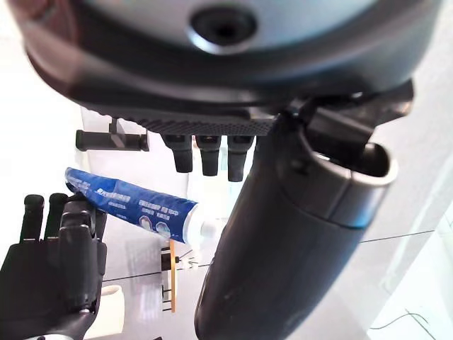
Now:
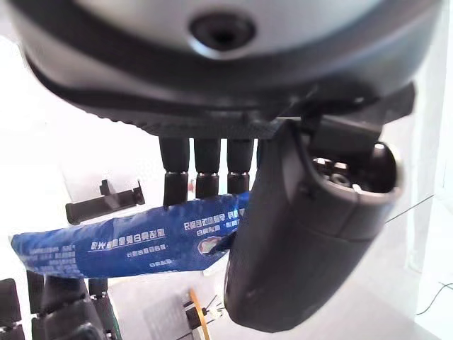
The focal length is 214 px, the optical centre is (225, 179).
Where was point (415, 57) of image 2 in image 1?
on the gripper
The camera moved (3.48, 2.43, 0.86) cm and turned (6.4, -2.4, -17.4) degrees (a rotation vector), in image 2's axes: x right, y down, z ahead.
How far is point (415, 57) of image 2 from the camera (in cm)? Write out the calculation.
Same point in image 1: it moves with the camera, so can't triangulate
Depth ≈ 4.7 cm
